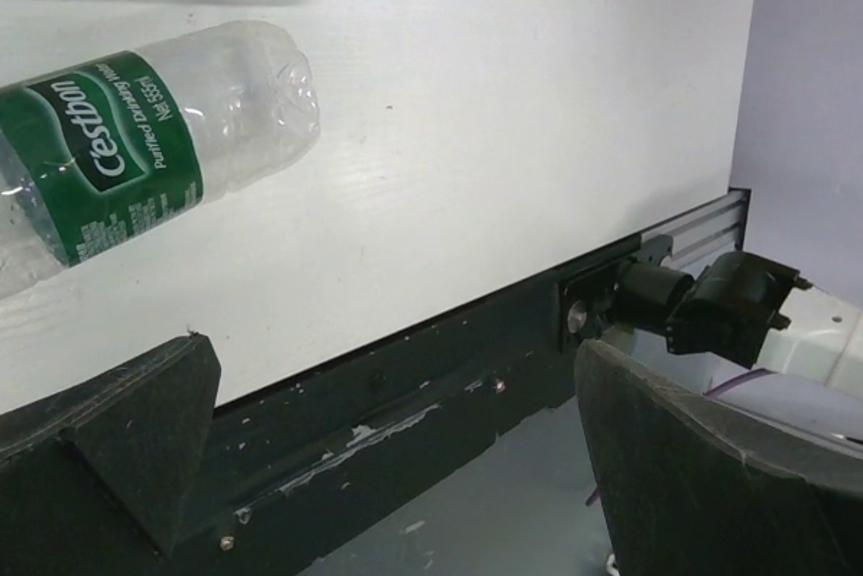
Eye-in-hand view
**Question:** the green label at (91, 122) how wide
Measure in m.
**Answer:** 0.053 meters

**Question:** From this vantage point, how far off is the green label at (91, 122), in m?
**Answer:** 0.210 meters

